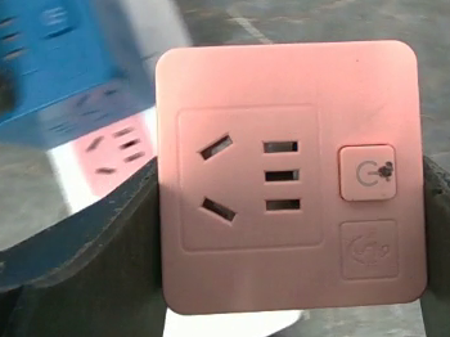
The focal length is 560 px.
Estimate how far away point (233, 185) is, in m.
0.120
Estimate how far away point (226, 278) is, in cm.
11.9
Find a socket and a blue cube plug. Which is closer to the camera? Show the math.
Socket: at (287, 118), depth ≈ 12.1 cm
Blue cube plug: at (30, 16), depth ≈ 20.2 cm
Comparison: 12.1 < 20.2
Closer to the camera: socket
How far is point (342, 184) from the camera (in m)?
0.119
